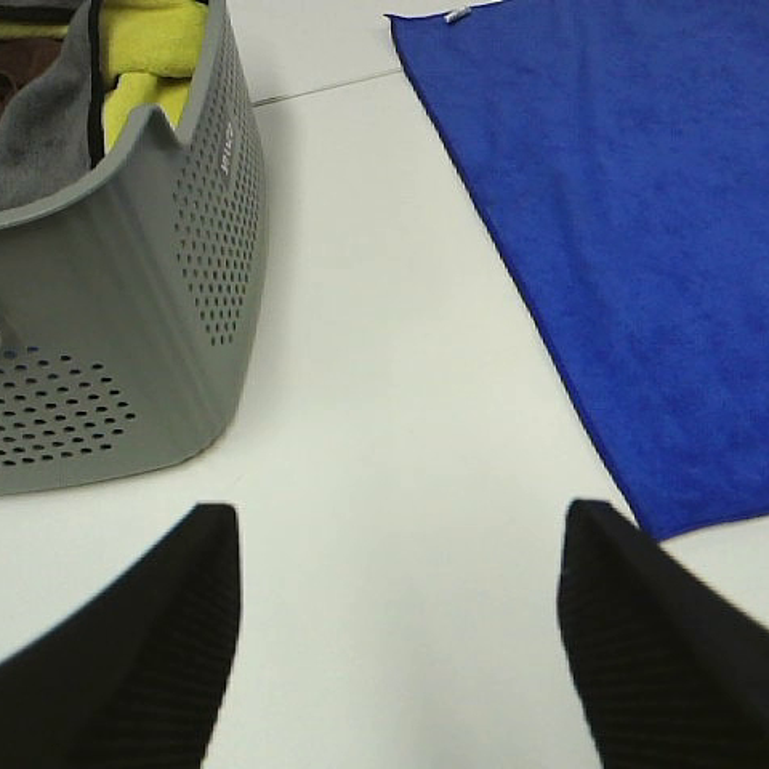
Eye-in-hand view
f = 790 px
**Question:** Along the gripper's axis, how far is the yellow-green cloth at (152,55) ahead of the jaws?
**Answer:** 16.4 in

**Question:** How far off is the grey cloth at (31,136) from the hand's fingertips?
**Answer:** 17.7 in

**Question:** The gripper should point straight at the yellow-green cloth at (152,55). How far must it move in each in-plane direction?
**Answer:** left by 5.6 in / up by 2.7 in

